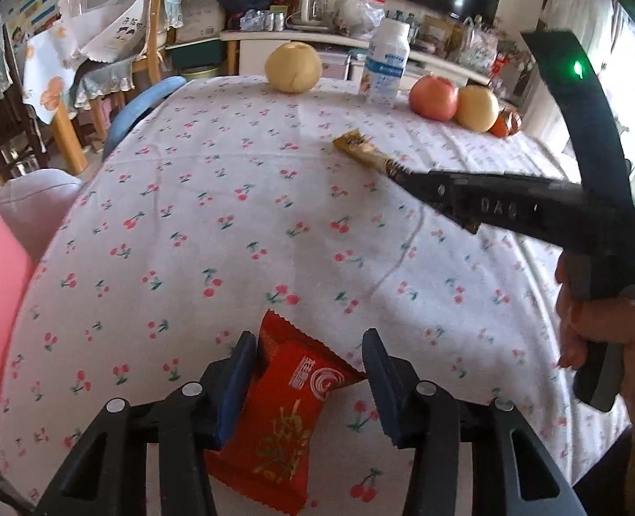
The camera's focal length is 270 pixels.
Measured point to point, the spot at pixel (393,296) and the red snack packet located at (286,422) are 9.5 cm apart.
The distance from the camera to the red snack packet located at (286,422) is 8.4 cm.
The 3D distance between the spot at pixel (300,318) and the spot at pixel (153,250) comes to 10.4 cm.
